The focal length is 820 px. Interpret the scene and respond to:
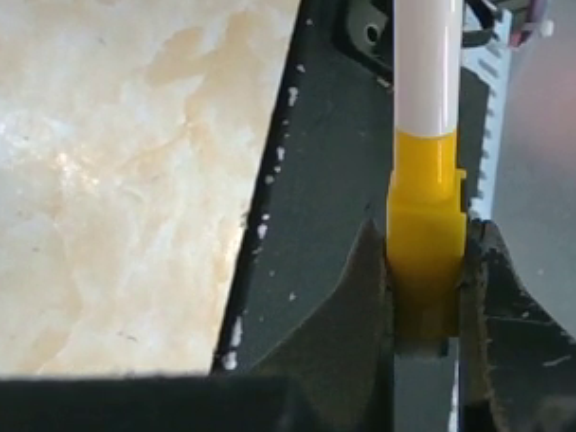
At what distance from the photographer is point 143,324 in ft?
0.885

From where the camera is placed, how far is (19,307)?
0.805 feet

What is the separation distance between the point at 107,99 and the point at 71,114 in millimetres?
13

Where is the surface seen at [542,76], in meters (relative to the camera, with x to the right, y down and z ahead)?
(0.140, -0.076, 0.431)

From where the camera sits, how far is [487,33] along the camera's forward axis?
337mm

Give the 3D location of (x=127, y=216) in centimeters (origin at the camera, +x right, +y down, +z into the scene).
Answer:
(-4.8, 0.0, 26.9)

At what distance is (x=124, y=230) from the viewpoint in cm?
26.7

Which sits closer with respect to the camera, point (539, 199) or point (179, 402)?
point (179, 402)

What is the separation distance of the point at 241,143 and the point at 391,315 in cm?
19.7

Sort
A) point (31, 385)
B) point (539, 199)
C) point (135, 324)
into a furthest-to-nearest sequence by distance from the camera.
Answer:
point (539, 199) > point (135, 324) > point (31, 385)

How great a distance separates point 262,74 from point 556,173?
19.9 centimetres

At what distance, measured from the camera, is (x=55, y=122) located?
255 mm

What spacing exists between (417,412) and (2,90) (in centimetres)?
19.9

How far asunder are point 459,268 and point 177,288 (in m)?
0.170

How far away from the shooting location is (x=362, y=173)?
13.12 inches

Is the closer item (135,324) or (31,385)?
(31,385)

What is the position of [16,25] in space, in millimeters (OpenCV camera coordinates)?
(-77, -56, 249)

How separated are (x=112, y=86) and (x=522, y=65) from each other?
23.7 centimetres

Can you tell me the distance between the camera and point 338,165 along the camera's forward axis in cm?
32.5

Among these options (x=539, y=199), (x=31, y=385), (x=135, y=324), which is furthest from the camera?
(x=539, y=199)

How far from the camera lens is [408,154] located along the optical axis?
0.379 ft

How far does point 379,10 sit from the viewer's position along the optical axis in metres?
0.340
